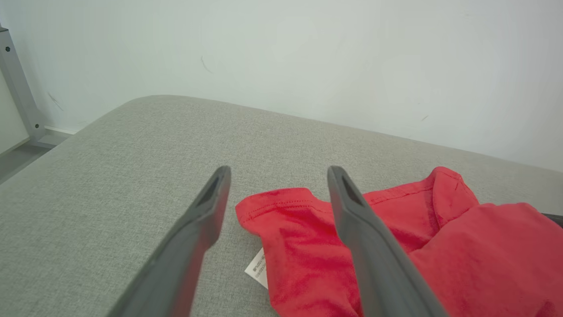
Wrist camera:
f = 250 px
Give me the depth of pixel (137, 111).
Roughly 0.378 m from the viewpoint.
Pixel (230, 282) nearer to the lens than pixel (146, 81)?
yes
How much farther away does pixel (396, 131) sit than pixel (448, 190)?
About 0.345 m further away.
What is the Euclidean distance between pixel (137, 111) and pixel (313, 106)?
roughly 0.387 m
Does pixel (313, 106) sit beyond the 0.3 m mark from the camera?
yes
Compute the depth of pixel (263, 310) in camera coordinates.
Close to 0.176 m.
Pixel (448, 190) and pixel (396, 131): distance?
Just about 0.375 m.
